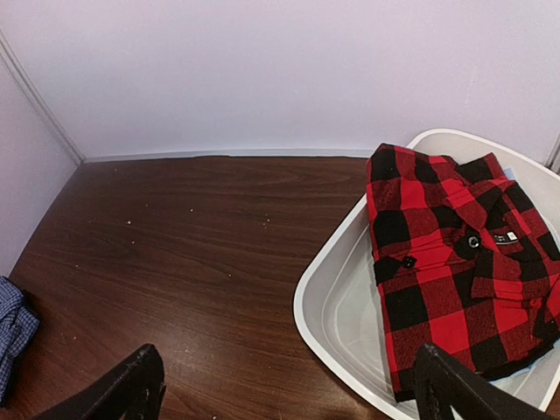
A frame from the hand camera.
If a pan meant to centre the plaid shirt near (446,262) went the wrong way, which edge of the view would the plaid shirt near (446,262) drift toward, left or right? right
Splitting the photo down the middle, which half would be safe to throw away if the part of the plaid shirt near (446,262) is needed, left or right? left
